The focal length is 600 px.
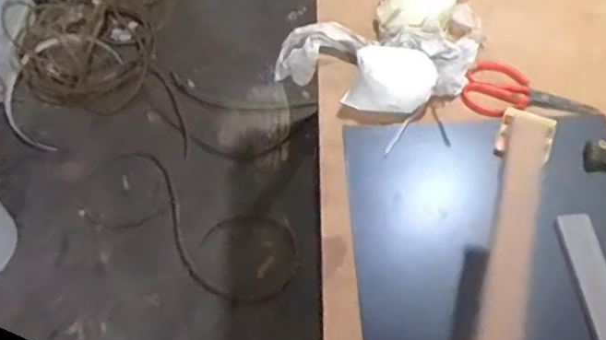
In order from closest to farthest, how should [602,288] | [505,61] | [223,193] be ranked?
[602,288] < [505,61] < [223,193]

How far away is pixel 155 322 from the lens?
64.49 inches

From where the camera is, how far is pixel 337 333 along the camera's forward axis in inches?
27.96

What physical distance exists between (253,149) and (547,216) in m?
1.212

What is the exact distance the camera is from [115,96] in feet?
6.596

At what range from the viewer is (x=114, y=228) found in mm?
1818

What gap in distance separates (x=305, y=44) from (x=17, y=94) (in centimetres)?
129.0

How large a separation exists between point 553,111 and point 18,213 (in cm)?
148.3

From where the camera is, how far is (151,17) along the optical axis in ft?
6.893

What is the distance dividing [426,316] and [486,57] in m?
0.419

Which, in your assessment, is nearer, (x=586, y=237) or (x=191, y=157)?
(x=586, y=237)

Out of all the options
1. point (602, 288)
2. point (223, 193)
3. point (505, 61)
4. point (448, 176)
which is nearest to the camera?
point (602, 288)

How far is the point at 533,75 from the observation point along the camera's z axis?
901 mm

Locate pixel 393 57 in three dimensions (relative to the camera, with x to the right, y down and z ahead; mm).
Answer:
(128, -160, 849)

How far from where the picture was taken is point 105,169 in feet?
6.107

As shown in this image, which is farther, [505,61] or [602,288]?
[505,61]

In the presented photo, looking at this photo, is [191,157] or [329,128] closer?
[329,128]

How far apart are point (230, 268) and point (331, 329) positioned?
3.378ft

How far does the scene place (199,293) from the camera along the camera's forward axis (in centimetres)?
168.9

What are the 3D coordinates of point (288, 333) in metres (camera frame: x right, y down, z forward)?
(-0.039, 0.415, 1.546)

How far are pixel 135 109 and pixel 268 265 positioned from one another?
730 millimetres

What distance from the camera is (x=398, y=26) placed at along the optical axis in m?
0.924

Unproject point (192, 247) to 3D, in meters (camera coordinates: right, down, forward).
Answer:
(-0.326, 0.227, 1.767)
